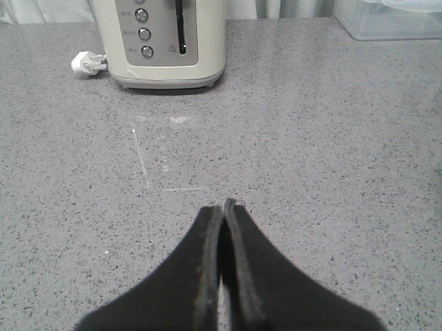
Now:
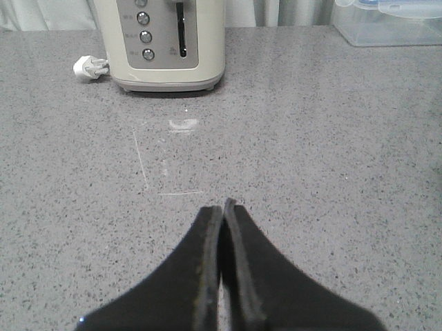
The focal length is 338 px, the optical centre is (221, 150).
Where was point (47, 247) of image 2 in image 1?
[47, 252]
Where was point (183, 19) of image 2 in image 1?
[182, 16]
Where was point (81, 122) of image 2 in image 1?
[79, 121]
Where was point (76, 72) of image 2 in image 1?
[74, 68]
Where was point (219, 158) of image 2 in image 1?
[219, 158]
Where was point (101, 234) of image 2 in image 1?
[101, 239]
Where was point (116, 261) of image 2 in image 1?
[116, 267]
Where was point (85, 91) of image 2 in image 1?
[83, 87]
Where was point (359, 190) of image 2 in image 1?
[360, 193]
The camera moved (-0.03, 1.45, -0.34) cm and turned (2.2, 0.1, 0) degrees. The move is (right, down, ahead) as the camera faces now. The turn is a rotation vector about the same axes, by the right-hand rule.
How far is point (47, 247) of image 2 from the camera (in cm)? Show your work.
In image 1: (47, 252)
Lens distortion: small
Without the rotation = (47, 252) rotated by (-2.2, -0.1, 0) degrees = (44, 266)
Disparity in y = 266 - 247 = 19 px
Pixels from centre = 266 - 150 = 116 px
Depth = (focal length * move down - pixels from centre * move ahead) / disparity = (338 * 1.45 - 116 * (-0.34)) / 19 = (490.1 - (-39.44)) / 19 = 529.54 / 19 = 27.9 cm
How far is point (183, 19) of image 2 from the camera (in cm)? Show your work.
In image 1: (182, 16)
Lens distortion: small
Without the rotation = (182, 16) rotated by (-2.2, -0.1, 0) degrees = (182, 31)
Disparity in y = 31 - 19 = 12 px
Pixels from centre = 31 - 150 = -119 px
Depth = (focal length * move down - pixels from centre * move ahead) / disparity = (338 * 1.45 - (-119) * (-0.34)) / 12 = (490.1 - 40.46) / 12 = 449.64 / 12 = 37.5 cm
